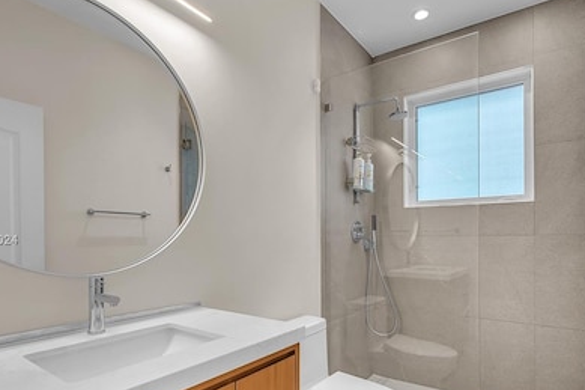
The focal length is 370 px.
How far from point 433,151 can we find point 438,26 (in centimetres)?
108

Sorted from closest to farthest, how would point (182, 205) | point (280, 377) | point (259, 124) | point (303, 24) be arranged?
1. point (280, 377)
2. point (182, 205)
3. point (259, 124)
4. point (303, 24)

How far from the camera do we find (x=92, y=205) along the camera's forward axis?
1264 mm

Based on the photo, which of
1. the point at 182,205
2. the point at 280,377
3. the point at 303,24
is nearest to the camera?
the point at 280,377

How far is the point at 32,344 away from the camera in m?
1.04

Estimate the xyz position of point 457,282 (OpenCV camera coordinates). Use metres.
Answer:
(0.93, 0.50, 2.00)

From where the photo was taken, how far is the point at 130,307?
130cm

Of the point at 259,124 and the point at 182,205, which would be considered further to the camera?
the point at 259,124

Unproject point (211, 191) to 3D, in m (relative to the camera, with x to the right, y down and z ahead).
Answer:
(-0.35, 0.00, 1.64)

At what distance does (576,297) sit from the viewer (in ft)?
6.93

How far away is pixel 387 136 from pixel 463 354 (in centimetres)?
134

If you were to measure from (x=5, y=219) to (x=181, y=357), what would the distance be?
2.15 ft

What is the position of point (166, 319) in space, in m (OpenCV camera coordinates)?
(-0.45, 0.46, 1.31)

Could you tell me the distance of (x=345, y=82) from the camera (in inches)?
96.1

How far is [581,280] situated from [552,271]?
0.15 meters

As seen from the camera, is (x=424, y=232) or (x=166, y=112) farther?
(x=424, y=232)

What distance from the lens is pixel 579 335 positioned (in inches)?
81.9

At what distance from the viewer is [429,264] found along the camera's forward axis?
208 cm

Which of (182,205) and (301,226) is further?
(301,226)

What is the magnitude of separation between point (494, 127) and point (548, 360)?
154 centimetres

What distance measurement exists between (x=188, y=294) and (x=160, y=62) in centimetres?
91

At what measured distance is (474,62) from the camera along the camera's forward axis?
2.09 m

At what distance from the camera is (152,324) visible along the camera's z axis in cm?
125
